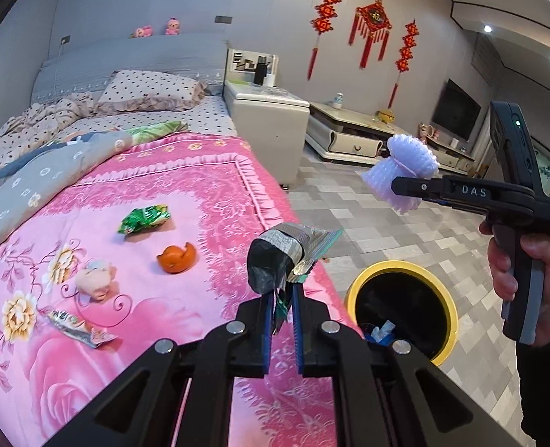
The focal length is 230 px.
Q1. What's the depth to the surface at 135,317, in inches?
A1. It's about 10.3 in away.

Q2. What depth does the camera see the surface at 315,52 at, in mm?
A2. It's 1938 mm away.

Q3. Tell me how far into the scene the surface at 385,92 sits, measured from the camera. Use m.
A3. Roughly 2.407 m.

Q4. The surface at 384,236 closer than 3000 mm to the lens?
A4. Yes.

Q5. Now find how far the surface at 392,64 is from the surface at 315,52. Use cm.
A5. Close to 109.5 cm.

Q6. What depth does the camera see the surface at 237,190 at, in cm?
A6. 51.9 cm from the camera.

